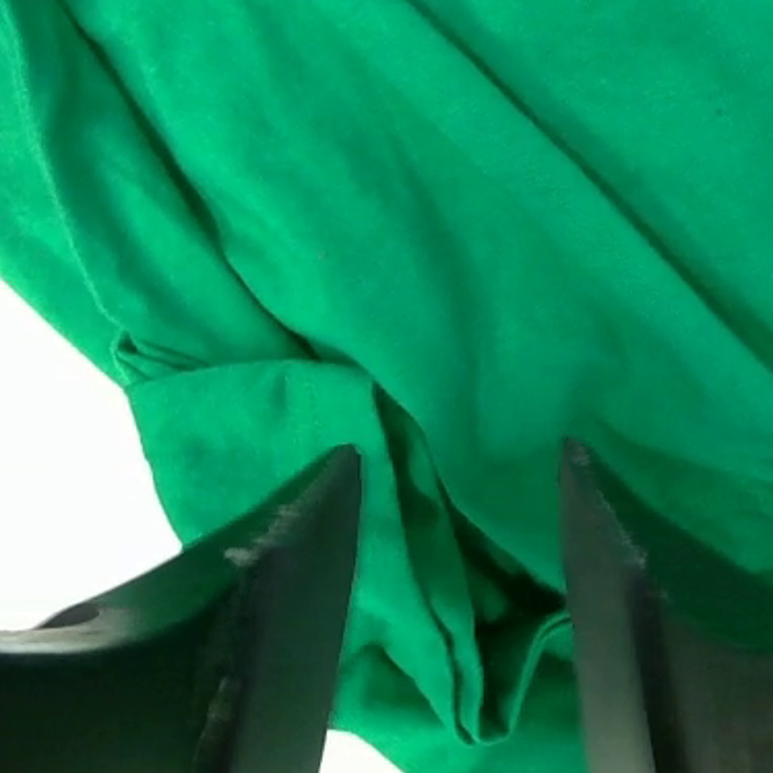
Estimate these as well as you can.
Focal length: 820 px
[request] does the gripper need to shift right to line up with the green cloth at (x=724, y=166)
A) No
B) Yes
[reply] B
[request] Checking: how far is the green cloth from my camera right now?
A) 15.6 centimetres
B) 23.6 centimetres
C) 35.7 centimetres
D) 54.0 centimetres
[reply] A
